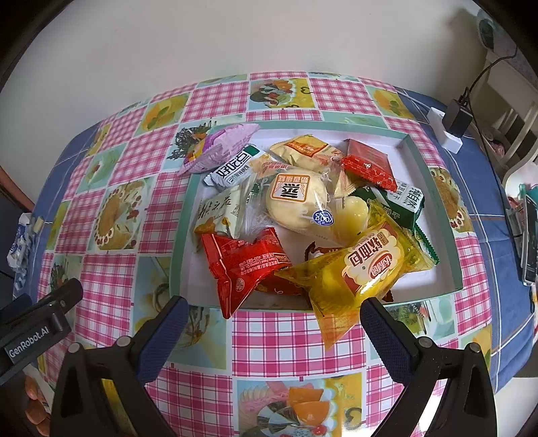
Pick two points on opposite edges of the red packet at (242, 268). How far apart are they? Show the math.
True size ≈ 5.7 cm
Opposite edges: (214, 277), (287, 256)
Apparent size = √((287 − 214)² + (277 − 256)²) = 76 px
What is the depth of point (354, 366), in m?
0.145
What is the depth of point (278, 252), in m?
0.149
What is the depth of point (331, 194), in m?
0.181
